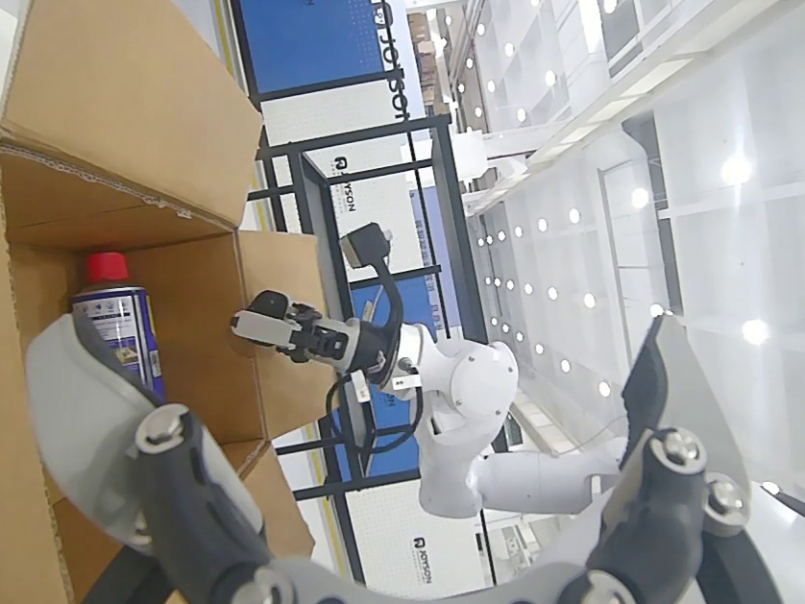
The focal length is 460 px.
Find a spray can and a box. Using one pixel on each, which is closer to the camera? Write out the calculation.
Spray can: pixel (119, 309), depth ≈ 41.7 cm
Box: pixel (123, 140), depth ≈ 26.7 cm
Comparison: 26.7 < 41.7
Closer: box
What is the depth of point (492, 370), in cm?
45.9
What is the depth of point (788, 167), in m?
3.905
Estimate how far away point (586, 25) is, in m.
5.013
